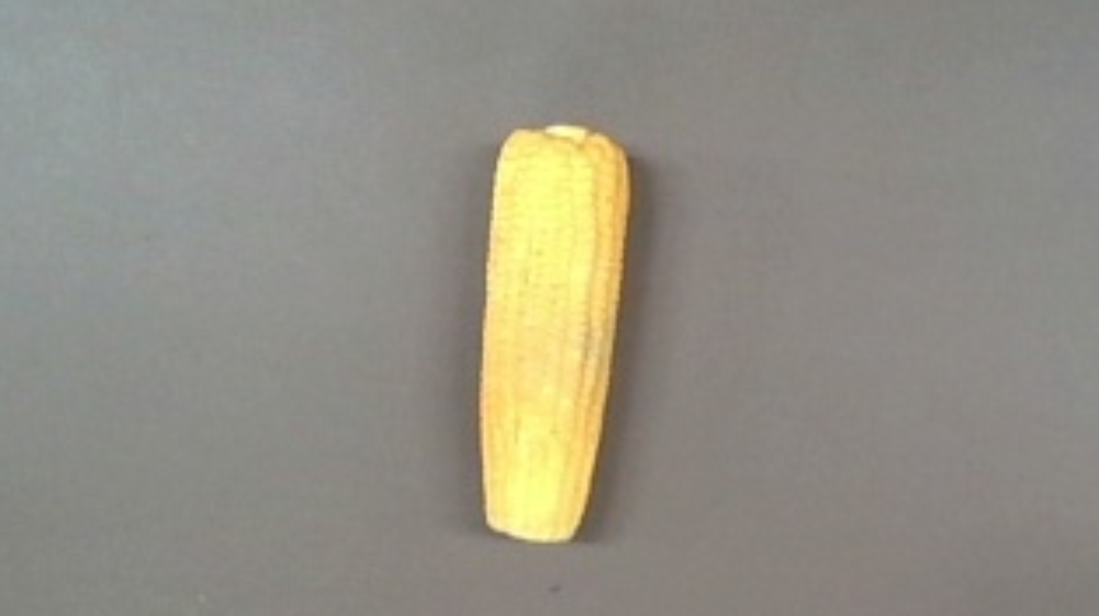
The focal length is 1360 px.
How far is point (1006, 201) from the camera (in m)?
0.53
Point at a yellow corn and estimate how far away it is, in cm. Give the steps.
Pixel: (561, 176)
Endpoints: (528, 537), (567, 129)
Size in pixels = √((567 − 528)² + (537 − 129)²) = 410 px
True size ≈ 15.2 cm
Distance = focal length × true size ÷ size in pixels = 1360 × 15.2 ÷ 410 = 50.4 cm
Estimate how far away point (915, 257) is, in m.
0.54
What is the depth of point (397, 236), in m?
0.53
